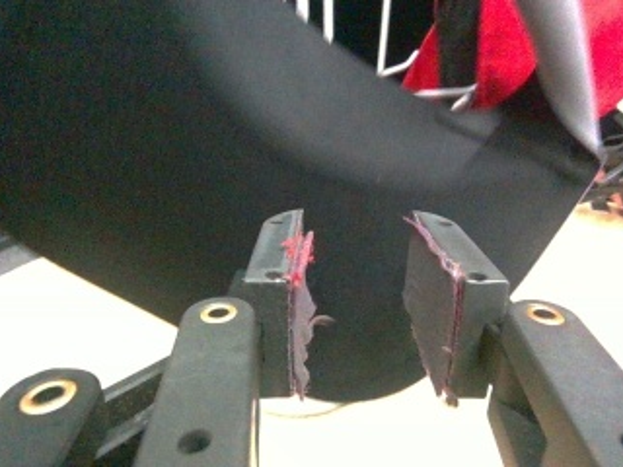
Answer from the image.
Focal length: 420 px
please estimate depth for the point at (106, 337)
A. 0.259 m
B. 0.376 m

B. 0.376 m

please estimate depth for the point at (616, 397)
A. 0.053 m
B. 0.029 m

A. 0.053 m

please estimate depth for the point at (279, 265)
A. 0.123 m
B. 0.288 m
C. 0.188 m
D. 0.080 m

D. 0.080 m

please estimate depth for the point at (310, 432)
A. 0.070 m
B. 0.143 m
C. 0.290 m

C. 0.290 m

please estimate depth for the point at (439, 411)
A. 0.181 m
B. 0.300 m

B. 0.300 m

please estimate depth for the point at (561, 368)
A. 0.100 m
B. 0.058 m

B. 0.058 m

